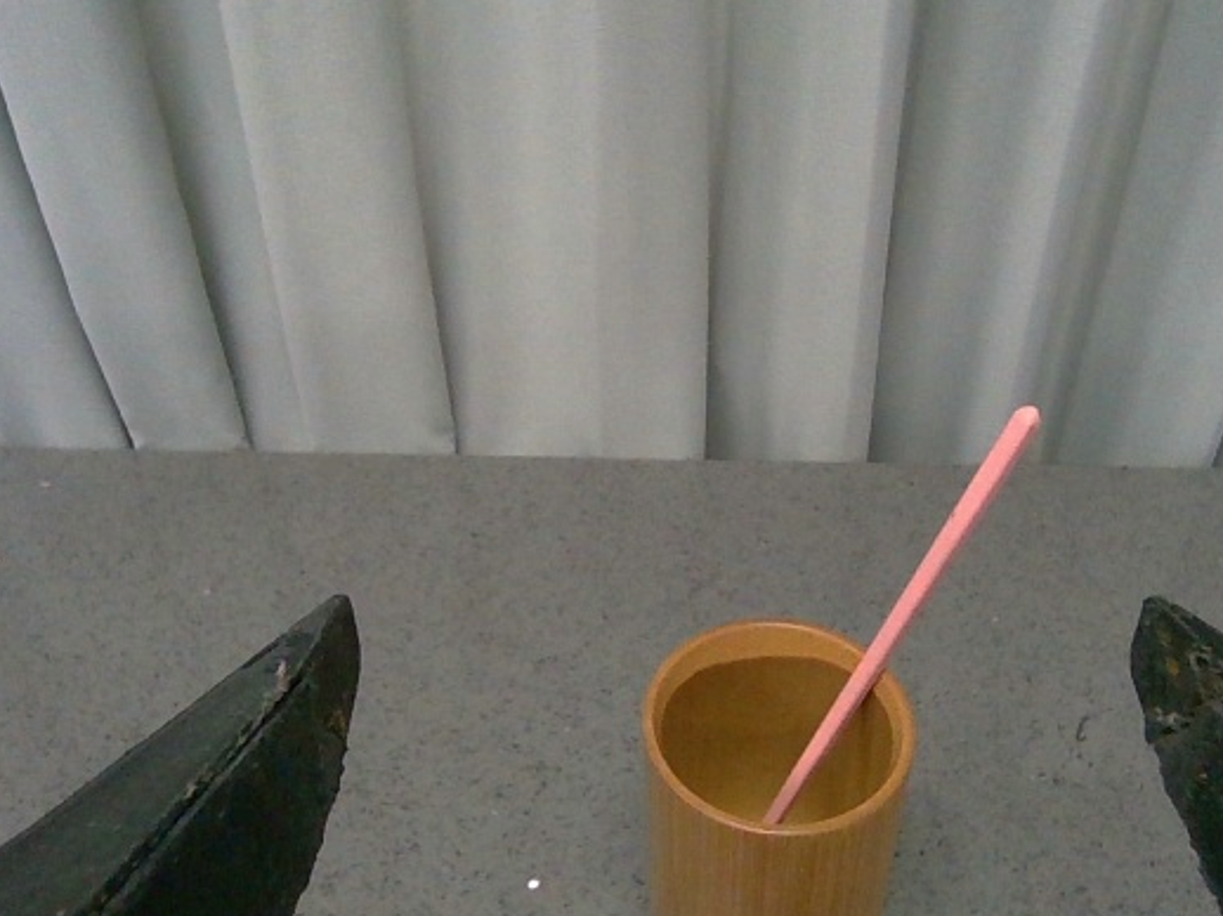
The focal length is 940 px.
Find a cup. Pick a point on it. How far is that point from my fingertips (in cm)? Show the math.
Where the fingertips would meet: pixel (724, 621), depth ≈ 10.0 cm
Cup: pixel (751, 893), depth ≈ 27.1 cm
Ahead = object depth − fingertip depth = 27.1 − 10.0 = 17.1 cm
Right of the fingertips ≈ 2.1 cm
Down from the fingertips ≈ 11.8 cm
Total distance = √(ahead² + right² + down²) = √(17.1² + 2.1² + 11.8²) = 20.9 cm
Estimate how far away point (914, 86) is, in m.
0.54
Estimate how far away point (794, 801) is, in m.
0.31
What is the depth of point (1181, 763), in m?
0.09
